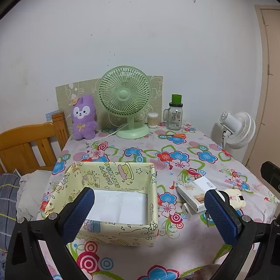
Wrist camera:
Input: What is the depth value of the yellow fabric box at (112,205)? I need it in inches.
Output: 11.2 inches.
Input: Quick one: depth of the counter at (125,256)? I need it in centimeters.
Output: 17.6 centimeters.
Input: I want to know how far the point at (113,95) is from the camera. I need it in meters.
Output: 0.486 meters.
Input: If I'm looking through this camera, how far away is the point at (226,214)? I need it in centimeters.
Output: 6.1 centimeters.
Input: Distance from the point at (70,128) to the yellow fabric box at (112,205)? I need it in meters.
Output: 0.570 meters.
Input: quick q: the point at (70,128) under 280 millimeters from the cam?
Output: Nope.
